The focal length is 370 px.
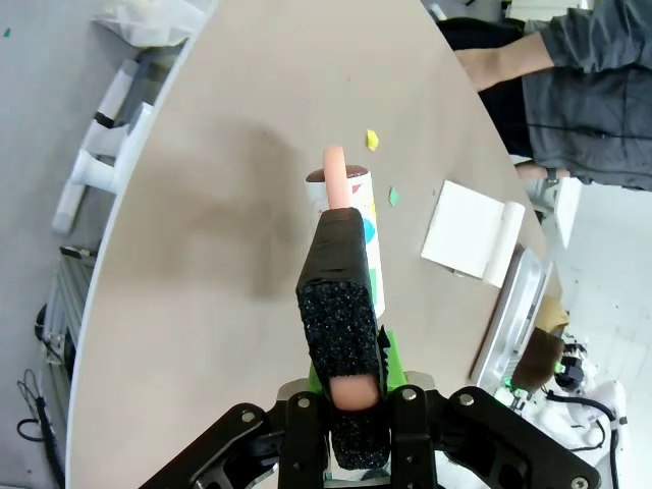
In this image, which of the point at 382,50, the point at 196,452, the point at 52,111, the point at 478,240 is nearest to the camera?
the point at 196,452

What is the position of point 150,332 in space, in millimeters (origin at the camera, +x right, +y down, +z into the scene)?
(-122, 46, 223)

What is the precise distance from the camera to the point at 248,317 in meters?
0.28

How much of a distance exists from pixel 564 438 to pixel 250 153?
2369mm

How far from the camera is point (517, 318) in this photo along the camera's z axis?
3.293 feet

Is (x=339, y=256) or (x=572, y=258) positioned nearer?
(x=339, y=256)

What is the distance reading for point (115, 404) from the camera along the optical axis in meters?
0.21

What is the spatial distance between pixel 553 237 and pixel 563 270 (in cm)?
42.2

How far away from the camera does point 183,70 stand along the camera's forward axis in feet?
0.61

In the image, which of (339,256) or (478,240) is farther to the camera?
(478,240)

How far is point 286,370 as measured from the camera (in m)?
0.33

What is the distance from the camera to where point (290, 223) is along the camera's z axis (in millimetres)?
287

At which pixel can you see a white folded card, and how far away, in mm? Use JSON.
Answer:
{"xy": [469, 229], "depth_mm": 444}

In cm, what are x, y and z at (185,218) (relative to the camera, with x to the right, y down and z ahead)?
(-9.4, -2.9, 22.1)

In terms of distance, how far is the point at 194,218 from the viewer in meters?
0.23

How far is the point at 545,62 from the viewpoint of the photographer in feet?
1.62

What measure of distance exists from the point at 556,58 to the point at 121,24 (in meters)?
0.88

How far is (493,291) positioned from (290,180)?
0.61m

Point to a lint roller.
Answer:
[359,218]
